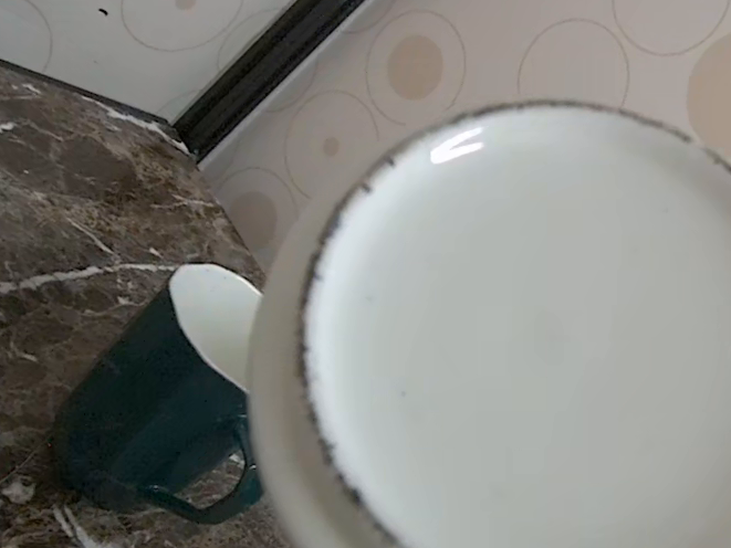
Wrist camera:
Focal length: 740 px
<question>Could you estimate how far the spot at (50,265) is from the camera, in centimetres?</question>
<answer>I'd say 53.1 centimetres.</answer>
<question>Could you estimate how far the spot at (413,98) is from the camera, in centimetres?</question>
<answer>I'd say 73.8 centimetres.</answer>
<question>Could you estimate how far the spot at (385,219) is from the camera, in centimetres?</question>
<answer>I'd say 8.5 centimetres.</answer>
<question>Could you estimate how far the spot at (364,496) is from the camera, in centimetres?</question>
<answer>I'd say 7.3 centimetres.</answer>
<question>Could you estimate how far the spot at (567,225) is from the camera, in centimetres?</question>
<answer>I'd say 8.2 centimetres.</answer>
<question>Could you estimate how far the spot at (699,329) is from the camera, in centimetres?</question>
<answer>I'd say 7.4 centimetres.</answer>
